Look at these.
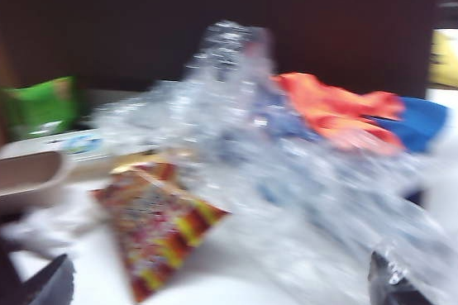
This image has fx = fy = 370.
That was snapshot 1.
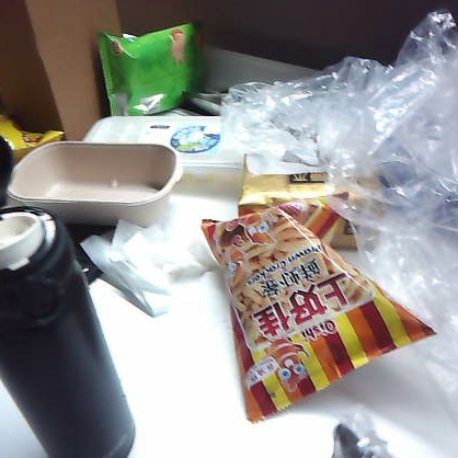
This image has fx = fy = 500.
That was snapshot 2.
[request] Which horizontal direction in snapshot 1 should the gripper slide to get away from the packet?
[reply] right
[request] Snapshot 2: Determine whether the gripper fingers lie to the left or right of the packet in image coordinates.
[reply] left
